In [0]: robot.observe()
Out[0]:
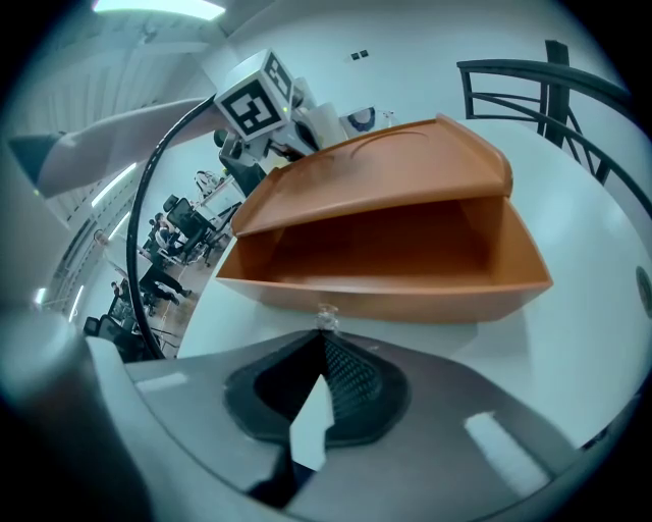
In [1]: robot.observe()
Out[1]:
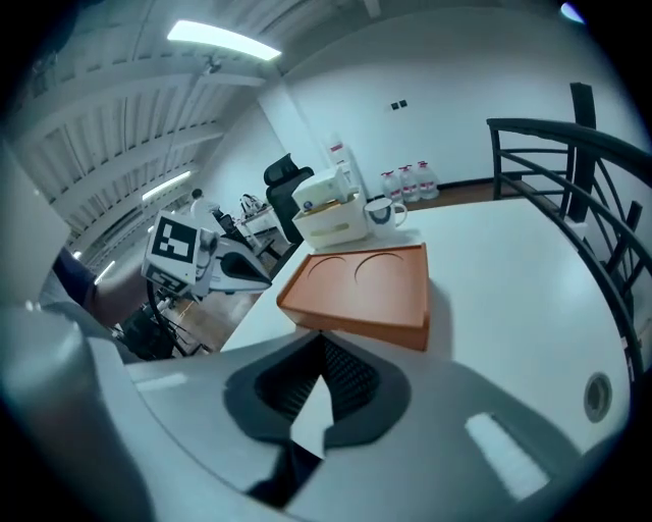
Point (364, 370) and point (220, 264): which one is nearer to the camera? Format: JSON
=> {"answer": "point (364, 370)"}
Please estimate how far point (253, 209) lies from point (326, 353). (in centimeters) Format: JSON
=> {"answer_cm": 257.9}
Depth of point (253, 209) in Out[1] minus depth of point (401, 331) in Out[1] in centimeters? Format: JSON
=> {"answer_cm": 208.0}
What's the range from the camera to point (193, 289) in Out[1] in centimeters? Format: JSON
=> {"answer_cm": 16.3}
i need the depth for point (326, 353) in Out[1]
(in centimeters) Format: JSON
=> {"answer_cm": 9.4}
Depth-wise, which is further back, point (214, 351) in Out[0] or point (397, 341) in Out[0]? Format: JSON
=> {"answer": "point (214, 351) in Out[0]"}
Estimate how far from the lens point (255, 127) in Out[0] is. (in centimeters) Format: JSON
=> {"answer_cm": 11.9}
